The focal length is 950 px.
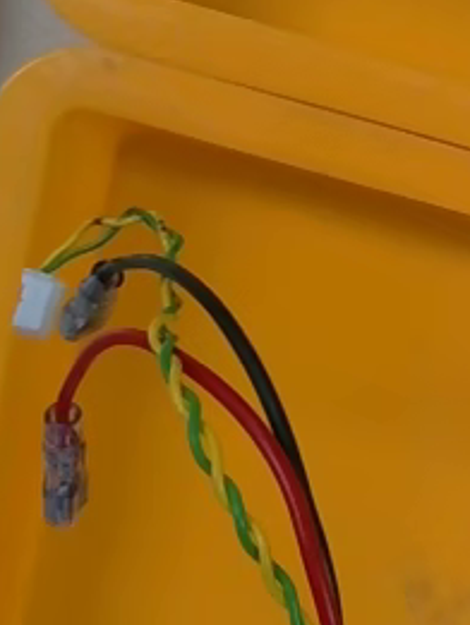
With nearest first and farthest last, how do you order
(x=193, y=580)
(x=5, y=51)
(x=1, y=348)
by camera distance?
1. (x=1, y=348)
2. (x=5, y=51)
3. (x=193, y=580)

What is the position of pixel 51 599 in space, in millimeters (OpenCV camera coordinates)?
(-63, 101, 335)

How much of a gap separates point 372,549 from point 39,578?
11.6cm

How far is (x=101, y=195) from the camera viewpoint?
30.2 centimetres

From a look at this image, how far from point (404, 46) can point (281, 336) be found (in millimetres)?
98

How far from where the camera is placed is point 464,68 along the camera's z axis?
28.7cm

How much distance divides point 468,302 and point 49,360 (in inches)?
5.19

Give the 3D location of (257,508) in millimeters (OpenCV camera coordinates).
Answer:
(8, 67, 322)

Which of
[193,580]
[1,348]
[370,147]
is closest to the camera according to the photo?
[370,147]

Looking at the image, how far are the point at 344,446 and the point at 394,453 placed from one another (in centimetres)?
1.7

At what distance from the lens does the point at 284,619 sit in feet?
1.08

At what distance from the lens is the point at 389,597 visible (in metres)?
0.32

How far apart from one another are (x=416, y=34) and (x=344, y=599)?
0.19 meters

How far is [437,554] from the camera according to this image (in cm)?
31.8

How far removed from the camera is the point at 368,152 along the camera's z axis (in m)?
0.23

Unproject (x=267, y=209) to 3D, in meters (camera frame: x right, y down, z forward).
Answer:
(0.011, -0.032, 0.303)

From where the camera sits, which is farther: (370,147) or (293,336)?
(293,336)

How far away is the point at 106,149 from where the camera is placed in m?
0.30

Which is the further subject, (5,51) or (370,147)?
(5,51)

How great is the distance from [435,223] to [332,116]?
7.9 cm

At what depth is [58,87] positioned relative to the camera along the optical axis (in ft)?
0.78

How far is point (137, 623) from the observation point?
33.5cm
